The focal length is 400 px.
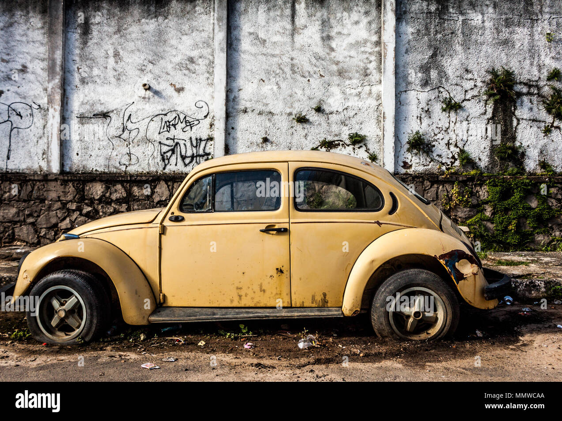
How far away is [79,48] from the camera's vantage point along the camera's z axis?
298 inches

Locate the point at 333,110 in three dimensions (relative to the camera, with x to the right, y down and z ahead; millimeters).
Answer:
(970, -1845, 7479)

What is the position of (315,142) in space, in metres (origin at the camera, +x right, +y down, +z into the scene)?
(0.65, -1.25, 7.49)

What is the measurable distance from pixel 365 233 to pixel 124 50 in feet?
20.5

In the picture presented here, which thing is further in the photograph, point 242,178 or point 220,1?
point 220,1

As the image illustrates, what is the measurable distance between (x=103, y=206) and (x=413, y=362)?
243 inches

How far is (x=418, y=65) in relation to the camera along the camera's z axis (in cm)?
746

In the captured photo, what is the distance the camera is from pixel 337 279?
3572 mm

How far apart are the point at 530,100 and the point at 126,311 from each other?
7651mm

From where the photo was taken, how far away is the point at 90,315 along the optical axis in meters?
3.54

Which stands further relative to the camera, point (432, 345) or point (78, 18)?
point (78, 18)

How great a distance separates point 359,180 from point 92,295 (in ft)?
8.49

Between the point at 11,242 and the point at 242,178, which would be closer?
the point at 242,178

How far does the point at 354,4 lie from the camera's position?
748 centimetres

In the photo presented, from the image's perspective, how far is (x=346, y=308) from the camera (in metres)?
3.51

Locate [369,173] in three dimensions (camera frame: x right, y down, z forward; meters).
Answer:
(0.83, -0.34, 3.78)

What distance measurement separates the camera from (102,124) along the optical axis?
7526 millimetres

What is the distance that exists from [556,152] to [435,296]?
18.7 feet

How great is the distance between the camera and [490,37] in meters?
7.45

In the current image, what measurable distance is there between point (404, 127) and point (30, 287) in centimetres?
632

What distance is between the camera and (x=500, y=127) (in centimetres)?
742
